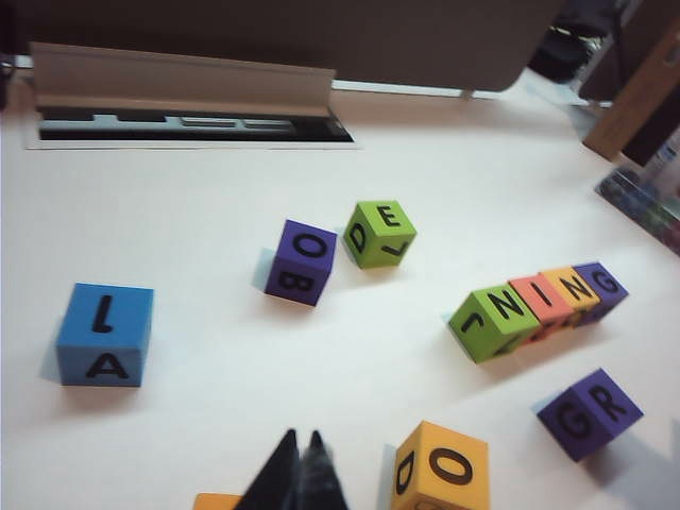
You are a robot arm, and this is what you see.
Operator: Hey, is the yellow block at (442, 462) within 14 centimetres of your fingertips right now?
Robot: no
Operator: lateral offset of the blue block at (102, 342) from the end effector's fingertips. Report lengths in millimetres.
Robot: 149 to the left
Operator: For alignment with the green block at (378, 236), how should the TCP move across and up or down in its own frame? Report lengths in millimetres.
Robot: 35 to the right, 133 down
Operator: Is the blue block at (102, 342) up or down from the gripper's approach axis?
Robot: down
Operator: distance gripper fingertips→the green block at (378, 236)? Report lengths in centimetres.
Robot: 38.4
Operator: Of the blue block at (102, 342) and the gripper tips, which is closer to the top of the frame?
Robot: the blue block at (102, 342)
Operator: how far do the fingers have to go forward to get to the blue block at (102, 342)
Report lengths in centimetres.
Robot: 17.7
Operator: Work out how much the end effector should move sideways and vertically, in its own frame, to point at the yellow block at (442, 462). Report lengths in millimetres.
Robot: 70 to the right, 197 down
